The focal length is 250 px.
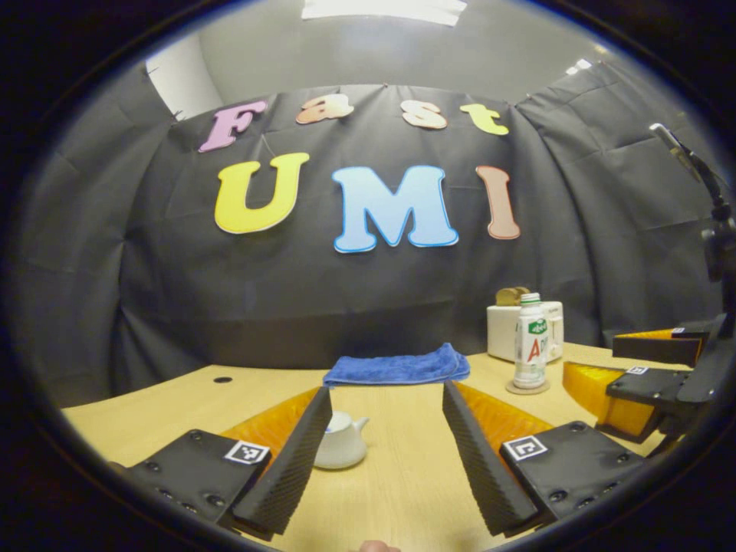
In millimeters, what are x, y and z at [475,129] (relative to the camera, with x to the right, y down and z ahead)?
(469, -752, 836)

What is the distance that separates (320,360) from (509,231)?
2.662 ft

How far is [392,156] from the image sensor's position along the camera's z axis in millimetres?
789

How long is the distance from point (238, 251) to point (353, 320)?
1.472 ft

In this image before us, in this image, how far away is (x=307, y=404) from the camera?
0.370ft

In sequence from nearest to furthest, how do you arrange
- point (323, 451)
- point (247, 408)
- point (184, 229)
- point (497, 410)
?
1. point (497, 410)
2. point (323, 451)
3. point (247, 408)
4. point (184, 229)

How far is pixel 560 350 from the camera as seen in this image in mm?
453

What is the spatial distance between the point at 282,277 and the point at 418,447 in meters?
0.620

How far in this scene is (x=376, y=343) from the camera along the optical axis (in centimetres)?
69.9

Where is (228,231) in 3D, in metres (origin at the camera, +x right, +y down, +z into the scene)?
(-0.472, -0.174, 0.718)

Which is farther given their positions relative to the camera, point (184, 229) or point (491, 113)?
point (491, 113)

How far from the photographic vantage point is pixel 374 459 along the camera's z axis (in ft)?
0.771

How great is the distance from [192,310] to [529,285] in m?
1.191

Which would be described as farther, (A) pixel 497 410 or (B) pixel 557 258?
(B) pixel 557 258

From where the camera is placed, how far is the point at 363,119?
82.5cm

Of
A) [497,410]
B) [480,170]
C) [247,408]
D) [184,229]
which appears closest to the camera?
[497,410]

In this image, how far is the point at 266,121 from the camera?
2.697 ft

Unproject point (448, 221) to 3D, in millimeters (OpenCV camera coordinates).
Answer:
(261, -205, 748)

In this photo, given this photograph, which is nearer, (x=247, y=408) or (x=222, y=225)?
(x=247, y=408)

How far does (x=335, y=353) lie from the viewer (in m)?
0.701

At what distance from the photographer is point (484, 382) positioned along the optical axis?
18.00 inches

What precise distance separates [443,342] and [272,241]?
0.639m

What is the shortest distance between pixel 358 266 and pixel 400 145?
55.6 cm
